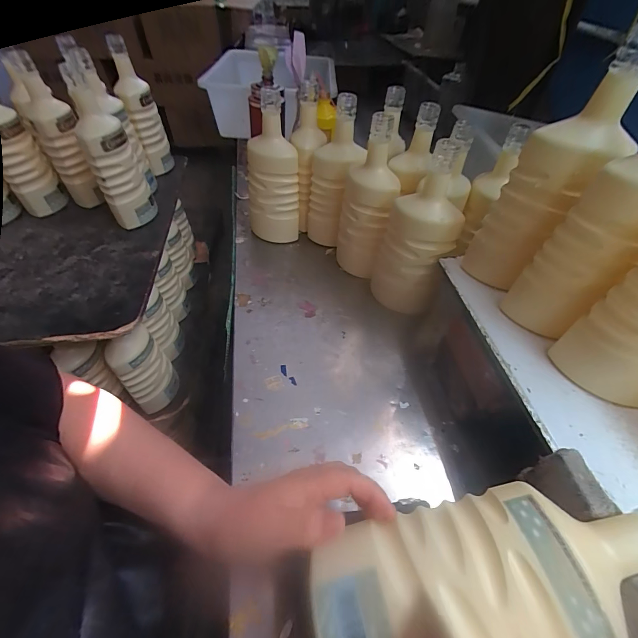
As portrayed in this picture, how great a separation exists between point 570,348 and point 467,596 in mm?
254

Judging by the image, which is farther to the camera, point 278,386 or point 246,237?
point 246,237

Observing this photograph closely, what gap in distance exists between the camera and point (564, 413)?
12.27 inches

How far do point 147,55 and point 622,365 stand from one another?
67.54 inches

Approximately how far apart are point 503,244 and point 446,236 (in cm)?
7.5

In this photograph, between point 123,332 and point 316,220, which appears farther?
point 316,220

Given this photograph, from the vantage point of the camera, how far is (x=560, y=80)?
2.790 ft

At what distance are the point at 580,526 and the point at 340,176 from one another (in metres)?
0.509

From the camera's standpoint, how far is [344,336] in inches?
20.57

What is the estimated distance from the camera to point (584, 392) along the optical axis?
0.330 meters

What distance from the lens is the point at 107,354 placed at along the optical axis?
551 mm

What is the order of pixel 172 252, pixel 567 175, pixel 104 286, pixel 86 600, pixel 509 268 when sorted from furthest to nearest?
1. pixel 172 252
2. pixel 104 286
3. pixel 509 268
4. pixel 567 175
5. pixel 86 600

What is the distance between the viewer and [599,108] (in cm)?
30.8

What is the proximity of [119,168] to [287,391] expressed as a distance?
1.490ft

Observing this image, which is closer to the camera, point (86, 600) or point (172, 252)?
point (86, 600)

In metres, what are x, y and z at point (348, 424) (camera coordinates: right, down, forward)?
(0.038, 0.134, 0.422)

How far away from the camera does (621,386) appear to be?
0.308m

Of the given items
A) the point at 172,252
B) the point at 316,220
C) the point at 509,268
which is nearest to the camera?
the point at 509,268

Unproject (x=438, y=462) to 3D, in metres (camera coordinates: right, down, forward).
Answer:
(0.142, 0.171, 0.396)

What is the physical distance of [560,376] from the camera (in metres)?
0.342

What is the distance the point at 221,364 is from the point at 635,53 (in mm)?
986

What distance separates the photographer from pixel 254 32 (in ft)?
3.699

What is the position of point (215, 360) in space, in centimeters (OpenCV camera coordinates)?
(-31.1, 12.5, 100.0)
